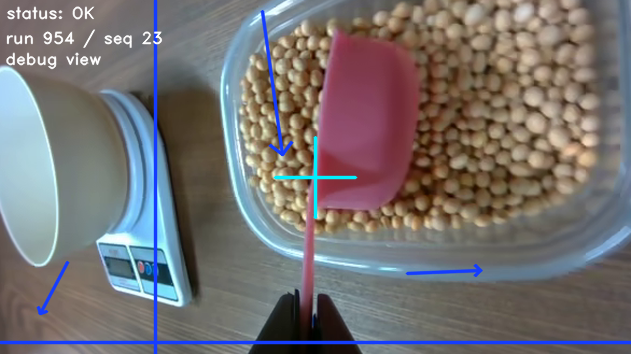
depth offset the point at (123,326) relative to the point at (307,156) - 28.0 centimeters
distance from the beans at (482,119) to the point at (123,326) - 48.6 centimeters
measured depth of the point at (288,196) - 16.4 centimeters
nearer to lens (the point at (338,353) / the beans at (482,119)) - The point at (338,353)
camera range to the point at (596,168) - 11.4 centimeters
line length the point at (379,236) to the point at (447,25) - 8.8 centimeters
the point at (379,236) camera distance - 14.4 centimeters
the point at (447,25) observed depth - 14.0 centimeters
